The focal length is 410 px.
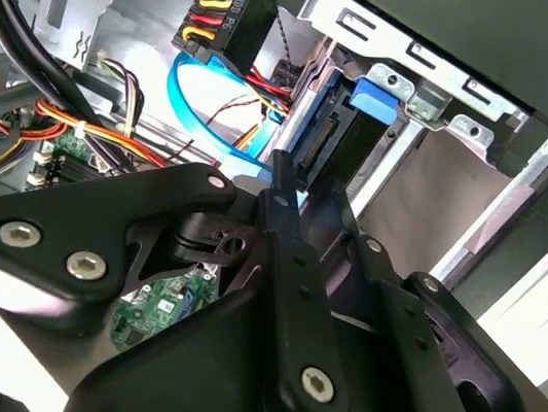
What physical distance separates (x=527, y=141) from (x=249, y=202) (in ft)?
0.321

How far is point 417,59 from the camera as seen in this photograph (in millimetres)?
129

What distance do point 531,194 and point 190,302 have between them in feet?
0.933

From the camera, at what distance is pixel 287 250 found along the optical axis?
94mm

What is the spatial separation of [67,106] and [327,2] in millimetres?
157

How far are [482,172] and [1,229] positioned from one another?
0.625ft

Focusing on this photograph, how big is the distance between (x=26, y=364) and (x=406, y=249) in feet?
0.706

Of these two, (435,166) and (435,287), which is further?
(435,166)

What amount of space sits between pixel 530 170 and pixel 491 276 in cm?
4.2

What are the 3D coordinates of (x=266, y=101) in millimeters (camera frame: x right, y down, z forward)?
(-4, -51, 201)

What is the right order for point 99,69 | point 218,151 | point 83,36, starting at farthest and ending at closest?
point 99,69
point 83,36
point 218,151

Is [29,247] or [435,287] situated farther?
[435,287]

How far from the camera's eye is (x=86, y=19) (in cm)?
23.3

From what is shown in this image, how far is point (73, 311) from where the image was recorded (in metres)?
0.065

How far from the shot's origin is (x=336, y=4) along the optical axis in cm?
12.3

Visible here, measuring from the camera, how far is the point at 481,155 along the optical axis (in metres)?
0.156

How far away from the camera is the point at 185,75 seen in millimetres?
302

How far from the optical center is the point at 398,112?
152mm

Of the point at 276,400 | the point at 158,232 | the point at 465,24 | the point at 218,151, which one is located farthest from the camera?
the point at 218,151

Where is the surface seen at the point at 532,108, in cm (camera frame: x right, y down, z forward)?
(8.3, -3.1, 13.1)

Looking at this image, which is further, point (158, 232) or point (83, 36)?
point (83, 36)

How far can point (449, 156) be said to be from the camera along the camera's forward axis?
0.240m

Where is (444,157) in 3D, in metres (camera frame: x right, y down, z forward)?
(0.103, -0.029, 0.245)
